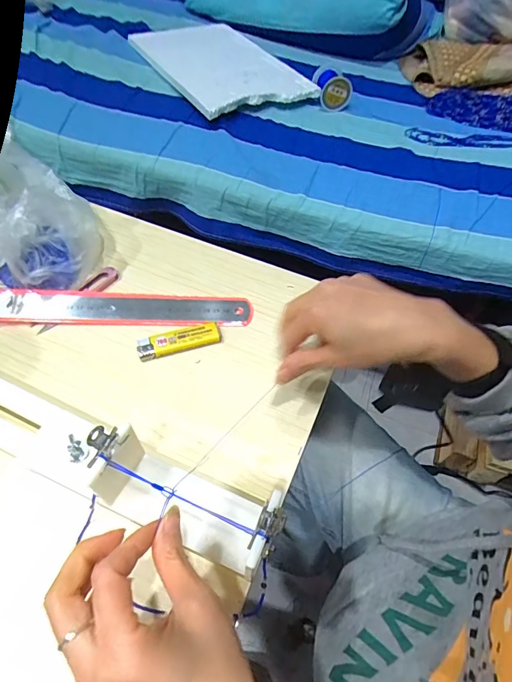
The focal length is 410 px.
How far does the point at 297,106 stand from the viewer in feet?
2.37

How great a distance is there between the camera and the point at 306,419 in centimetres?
37.6

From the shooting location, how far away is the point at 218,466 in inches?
13.57

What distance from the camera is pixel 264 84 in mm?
727

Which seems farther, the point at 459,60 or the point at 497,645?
the point at 459,60

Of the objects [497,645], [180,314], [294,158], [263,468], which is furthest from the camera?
[294,158]

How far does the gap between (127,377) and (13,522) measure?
0.14 meters

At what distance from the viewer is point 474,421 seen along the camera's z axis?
13.91 inches

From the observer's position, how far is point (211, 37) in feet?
2.84

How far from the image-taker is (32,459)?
326mm

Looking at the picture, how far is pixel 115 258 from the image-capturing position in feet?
1.58

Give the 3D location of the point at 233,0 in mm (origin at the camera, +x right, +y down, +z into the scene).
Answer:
(-47, -712, 862)

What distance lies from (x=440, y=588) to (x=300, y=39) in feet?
3.25

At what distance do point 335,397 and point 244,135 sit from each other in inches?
17.93

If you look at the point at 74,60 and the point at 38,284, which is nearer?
the point at 38,284

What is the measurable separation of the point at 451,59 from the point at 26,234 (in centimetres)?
89.3

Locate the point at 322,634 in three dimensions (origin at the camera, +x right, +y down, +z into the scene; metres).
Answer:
(0.060, 0.264, 0.370)

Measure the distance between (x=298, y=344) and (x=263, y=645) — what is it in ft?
1.98

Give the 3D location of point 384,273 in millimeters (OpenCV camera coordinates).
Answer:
(202, -106, 644)

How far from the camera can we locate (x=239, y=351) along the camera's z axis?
0.41m

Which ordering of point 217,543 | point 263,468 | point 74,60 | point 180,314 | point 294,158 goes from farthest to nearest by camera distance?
point 74,60, point 294,158, point 180,314, point 263,468, point 217,543

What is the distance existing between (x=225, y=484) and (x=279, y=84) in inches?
26.86

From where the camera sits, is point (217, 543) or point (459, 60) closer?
point (217, 543)
